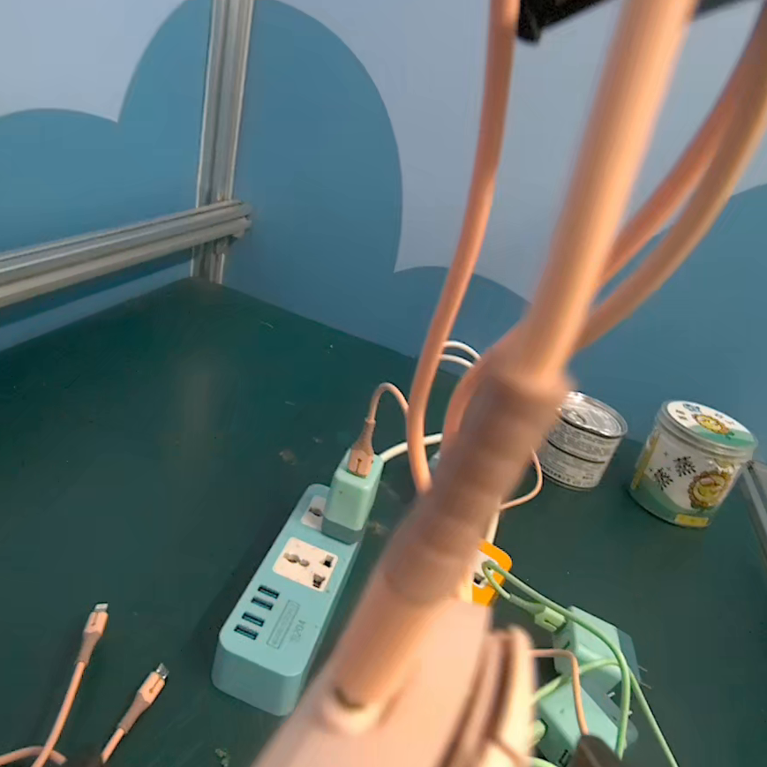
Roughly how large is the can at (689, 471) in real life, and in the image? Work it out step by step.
Actual span ≈ 10.6 cm
Edges: (670, 521), (715, 410)
Span in the image = √((715 − 670)² + (521 − 410)²) = 120 px
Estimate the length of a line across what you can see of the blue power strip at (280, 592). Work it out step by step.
Actual span ≈ 4.9 cm
Edges: (250, 580), (331, 613)
Span in the image = √((331 − 250)² + (613 − 580)²) = 87 px
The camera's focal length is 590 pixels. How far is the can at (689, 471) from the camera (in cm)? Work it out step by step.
Distance = focal length × actual span ÷ span in the image = 590 × 10.6 ÷ 120 = 52.1 cm
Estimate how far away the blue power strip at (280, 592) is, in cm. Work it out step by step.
Distance = focal length × actual span ÷ span in the image = 590 × 4.9 ÷ 87 = 33.2 cm
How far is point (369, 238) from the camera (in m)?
0.73
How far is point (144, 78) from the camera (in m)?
0.60
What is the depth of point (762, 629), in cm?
45.6
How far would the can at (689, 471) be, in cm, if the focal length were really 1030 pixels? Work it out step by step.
Distance = focal length × actual span ÷ span in the image = 1030 × 10.6 ÷ 120 = 91.0 cm
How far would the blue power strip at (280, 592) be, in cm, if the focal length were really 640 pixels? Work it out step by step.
Distance = focal length × actual span ÷ span in the image = 640 × 4.9 ÷ 87 = 36.0 cm
